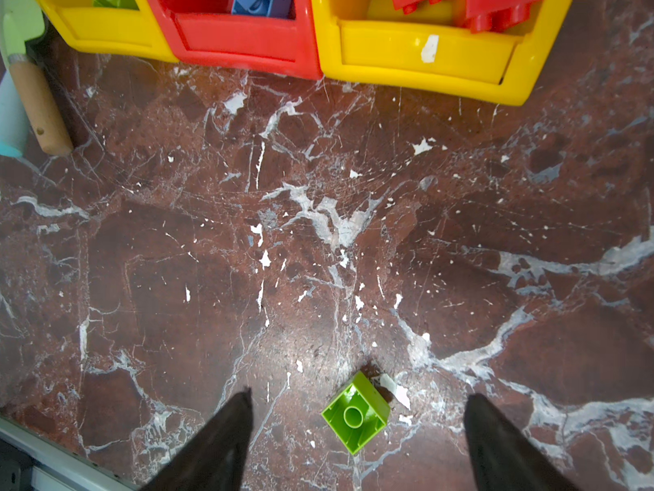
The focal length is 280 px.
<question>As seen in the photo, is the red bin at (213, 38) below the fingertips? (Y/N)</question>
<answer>N</answer>
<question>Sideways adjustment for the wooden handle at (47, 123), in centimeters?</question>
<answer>28.8 centimeters left</answer>
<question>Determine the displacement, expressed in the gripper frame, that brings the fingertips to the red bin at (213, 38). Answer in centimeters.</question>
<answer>9.2 centimeters left / 12.1 centimeters up / 16.5 centimeters forward</answer>
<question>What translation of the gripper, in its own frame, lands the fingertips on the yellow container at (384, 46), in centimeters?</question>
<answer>1.9 centimeters right / 11.1 centimeters up / 12.1 centimeters forward</answer>
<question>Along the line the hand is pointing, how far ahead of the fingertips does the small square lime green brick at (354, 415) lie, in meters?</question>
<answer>0.056 meters</answer>
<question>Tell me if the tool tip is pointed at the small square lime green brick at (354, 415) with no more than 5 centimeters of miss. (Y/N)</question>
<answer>N</answer>
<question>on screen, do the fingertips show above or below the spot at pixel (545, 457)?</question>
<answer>above</answer>
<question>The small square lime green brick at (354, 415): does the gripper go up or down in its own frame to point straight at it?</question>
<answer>down</answer>
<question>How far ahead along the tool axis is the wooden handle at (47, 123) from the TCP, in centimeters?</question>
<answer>22.5 centimeters</answer>
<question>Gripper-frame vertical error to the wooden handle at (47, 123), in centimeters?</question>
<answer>6.8 centimeters up</answer>
